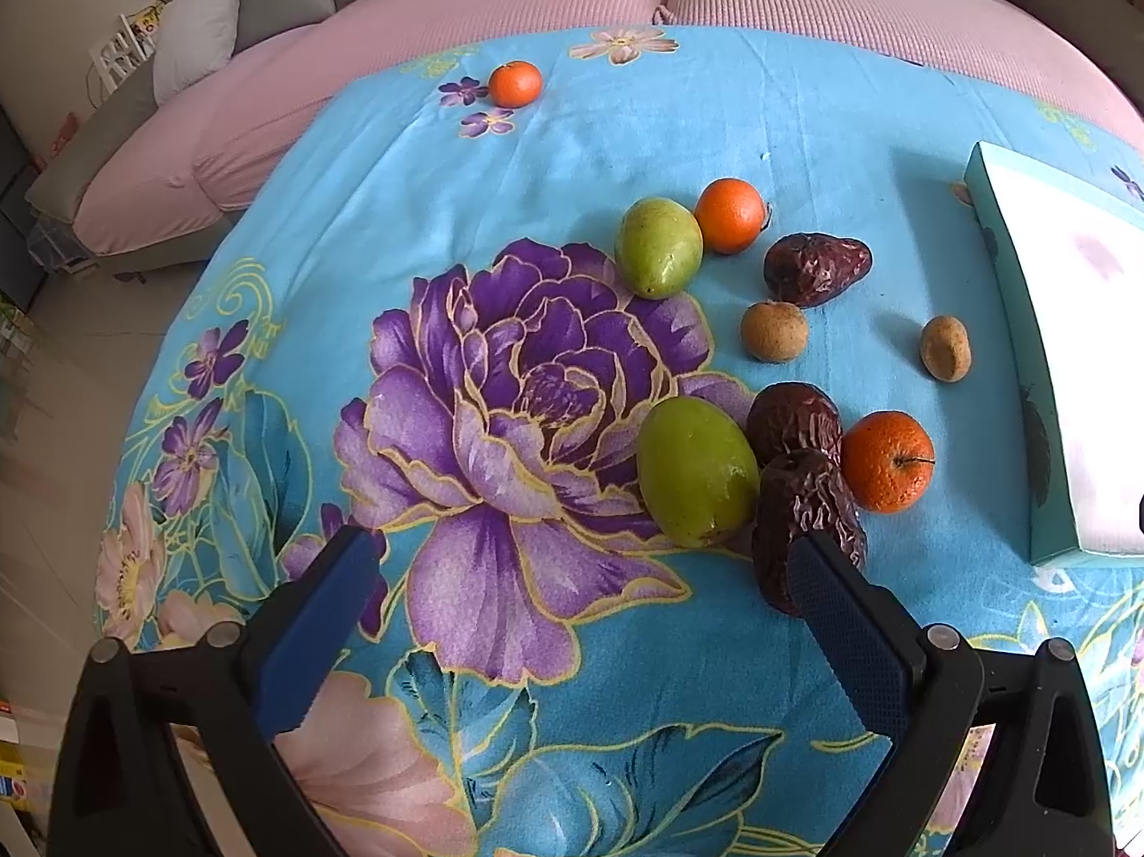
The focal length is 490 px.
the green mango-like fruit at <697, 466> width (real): 3.8 cm.
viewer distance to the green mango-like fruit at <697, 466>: 14.6 cm.
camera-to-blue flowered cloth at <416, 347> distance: 21.8 cm.
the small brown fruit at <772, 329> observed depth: 17.4 cm.
